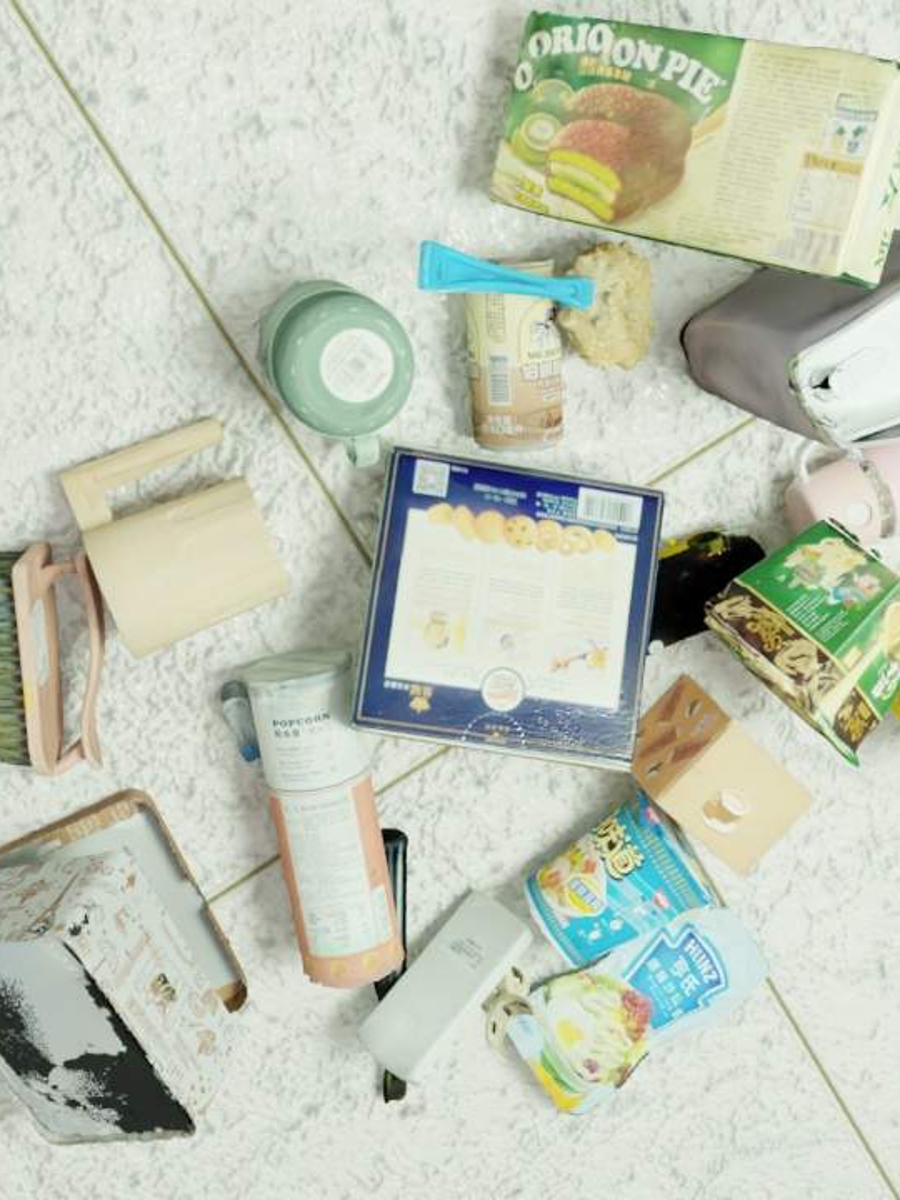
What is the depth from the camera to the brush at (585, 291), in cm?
88.4
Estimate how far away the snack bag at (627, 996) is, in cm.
113.1
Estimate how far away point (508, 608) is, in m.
0.944
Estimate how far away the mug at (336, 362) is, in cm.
91.2
